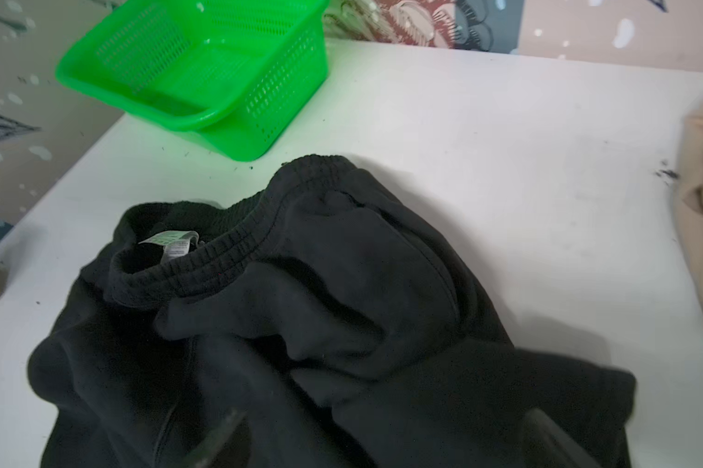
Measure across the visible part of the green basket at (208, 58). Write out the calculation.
True size ≈ 38.0 cm
Edges: (57, 68), (327, 68)
Size in the image = 327 - 57 = 270 px
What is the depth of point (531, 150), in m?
0.332
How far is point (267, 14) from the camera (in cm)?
47.6
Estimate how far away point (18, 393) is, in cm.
33.0
